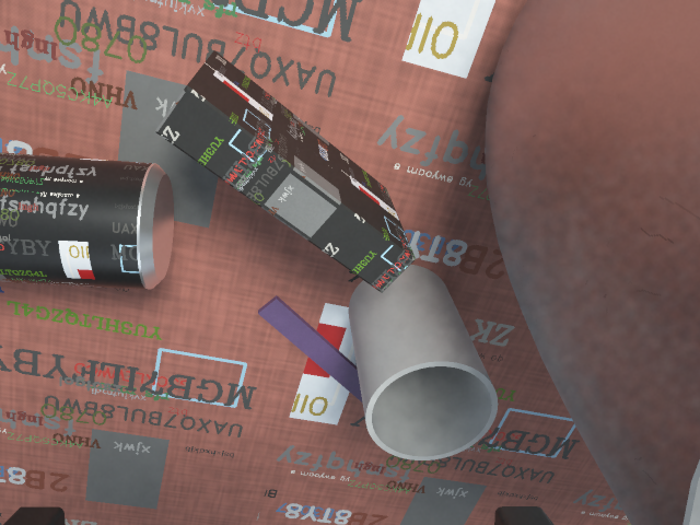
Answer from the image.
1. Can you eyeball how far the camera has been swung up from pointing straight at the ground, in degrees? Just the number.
30
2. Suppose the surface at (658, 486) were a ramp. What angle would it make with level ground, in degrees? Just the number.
90
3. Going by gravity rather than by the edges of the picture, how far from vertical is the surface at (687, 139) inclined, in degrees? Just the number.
2
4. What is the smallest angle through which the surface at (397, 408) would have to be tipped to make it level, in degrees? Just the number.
90
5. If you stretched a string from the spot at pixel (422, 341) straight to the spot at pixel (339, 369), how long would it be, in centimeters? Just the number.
9
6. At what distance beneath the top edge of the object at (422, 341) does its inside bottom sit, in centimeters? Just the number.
7
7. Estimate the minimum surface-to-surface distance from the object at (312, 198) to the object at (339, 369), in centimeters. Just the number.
6
